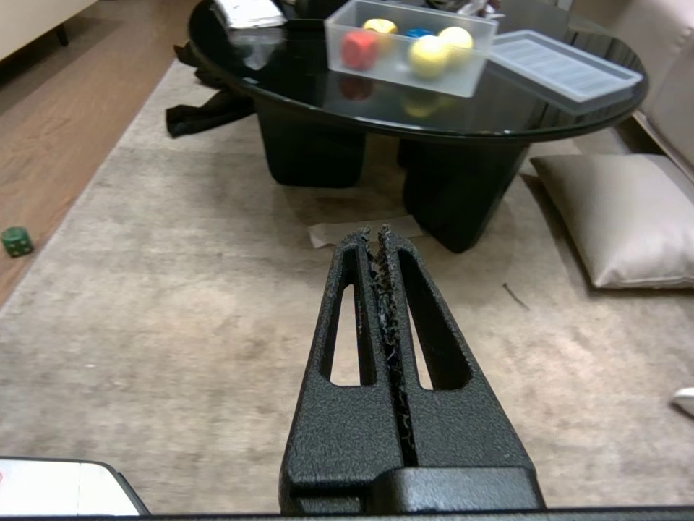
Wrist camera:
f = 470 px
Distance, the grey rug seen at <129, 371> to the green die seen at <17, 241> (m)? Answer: roughly 0.423 metres
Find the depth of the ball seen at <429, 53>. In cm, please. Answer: Approximately 71.5 centimetres.
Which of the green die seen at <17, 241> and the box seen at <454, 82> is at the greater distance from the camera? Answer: The green die is further.
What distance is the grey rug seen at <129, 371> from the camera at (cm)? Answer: Approximately 81.7 centimetres.
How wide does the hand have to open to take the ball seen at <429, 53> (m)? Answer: About 0.060 metres.
